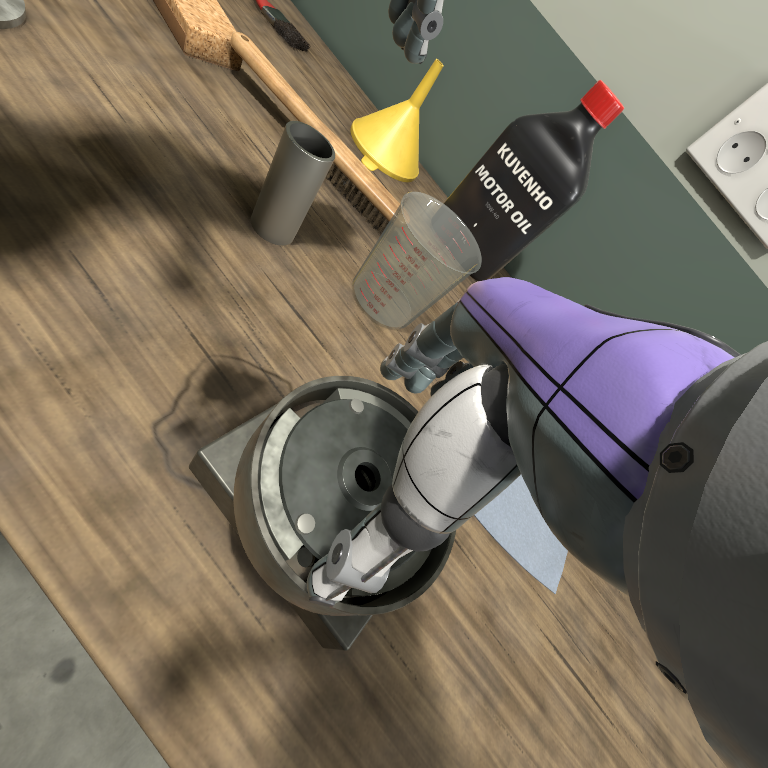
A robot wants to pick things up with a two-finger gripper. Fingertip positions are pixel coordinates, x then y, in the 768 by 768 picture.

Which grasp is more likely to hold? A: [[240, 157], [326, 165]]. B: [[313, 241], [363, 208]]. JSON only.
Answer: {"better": "A", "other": "misses"}

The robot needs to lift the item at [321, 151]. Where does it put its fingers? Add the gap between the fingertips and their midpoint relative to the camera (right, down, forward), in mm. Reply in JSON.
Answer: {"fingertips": [[259, 151], [331, 197]], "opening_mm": 63, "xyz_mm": [-71, -171, 308]}

